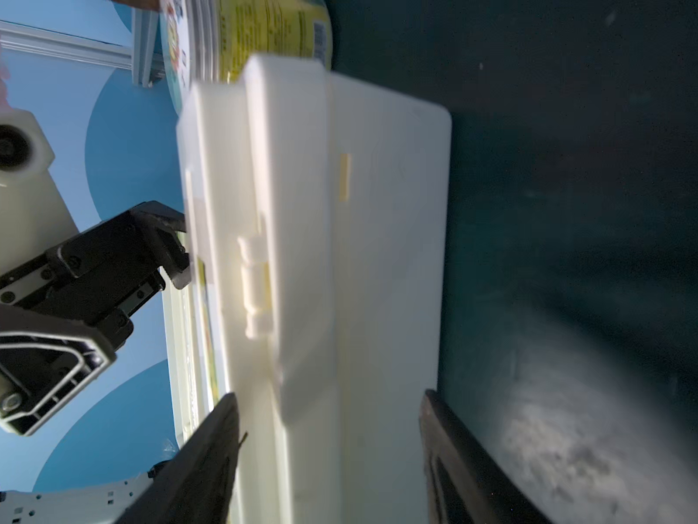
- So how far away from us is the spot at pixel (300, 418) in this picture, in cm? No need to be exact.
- 10 cm
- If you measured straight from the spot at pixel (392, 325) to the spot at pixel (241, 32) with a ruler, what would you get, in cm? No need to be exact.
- 16 cm
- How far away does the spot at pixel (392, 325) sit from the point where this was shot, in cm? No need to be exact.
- 12 cm
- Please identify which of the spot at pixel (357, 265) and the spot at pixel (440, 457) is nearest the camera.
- The spot at pixel (440, 457)
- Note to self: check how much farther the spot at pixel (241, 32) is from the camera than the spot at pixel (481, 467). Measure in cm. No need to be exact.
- 8 cm
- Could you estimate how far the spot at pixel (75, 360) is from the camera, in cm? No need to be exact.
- 12 cm
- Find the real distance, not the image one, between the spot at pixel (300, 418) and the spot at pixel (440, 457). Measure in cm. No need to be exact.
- 4 cm
